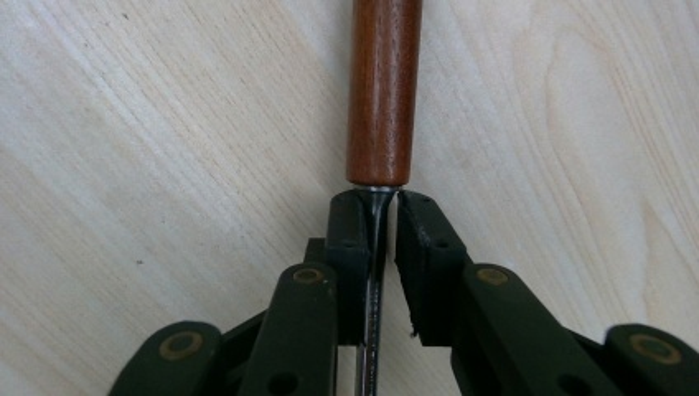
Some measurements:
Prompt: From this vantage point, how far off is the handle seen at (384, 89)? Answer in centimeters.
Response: About 7.9 centimeters.

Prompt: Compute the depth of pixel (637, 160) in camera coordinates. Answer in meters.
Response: Looks like 0.125 meters.

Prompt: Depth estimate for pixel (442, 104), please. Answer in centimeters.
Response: 11.1 centimeters.

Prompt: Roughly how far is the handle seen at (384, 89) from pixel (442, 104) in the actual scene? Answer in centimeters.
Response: About 3.8 centimeters apart.

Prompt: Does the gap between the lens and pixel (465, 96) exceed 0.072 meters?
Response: Yes

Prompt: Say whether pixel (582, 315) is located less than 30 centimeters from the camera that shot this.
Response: Yes

